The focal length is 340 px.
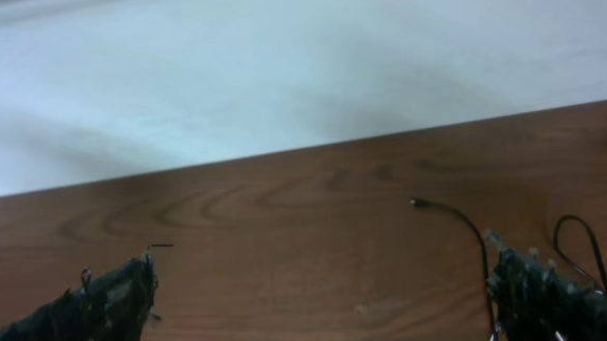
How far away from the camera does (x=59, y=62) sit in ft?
1.558

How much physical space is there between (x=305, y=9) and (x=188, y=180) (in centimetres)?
41.5

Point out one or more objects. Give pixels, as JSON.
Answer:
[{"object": "black cable", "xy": [462, 216]}]

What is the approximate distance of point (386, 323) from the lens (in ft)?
1.626

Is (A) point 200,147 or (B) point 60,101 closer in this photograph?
(B) point 60,101

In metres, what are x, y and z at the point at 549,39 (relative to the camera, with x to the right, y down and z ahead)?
(0.371, -0.198, 0.495)

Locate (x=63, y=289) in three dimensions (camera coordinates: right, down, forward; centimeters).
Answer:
(-42.6, 21.1, 61.6)

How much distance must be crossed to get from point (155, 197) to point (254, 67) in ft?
1.152

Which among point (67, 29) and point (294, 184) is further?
point (294, 184)

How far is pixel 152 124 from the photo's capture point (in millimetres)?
596

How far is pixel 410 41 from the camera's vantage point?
1.591 ft

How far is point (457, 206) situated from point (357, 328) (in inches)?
10.19

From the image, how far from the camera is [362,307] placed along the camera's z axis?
512 mm

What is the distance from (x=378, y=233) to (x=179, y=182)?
405mm

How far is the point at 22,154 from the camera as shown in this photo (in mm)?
641

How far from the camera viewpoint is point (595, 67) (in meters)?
0.550

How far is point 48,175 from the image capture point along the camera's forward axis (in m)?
0.702

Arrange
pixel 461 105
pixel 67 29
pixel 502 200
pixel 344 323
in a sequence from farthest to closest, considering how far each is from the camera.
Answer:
pixel 461 105, pixel 502 200, pixel 344 323, pixel 67 29
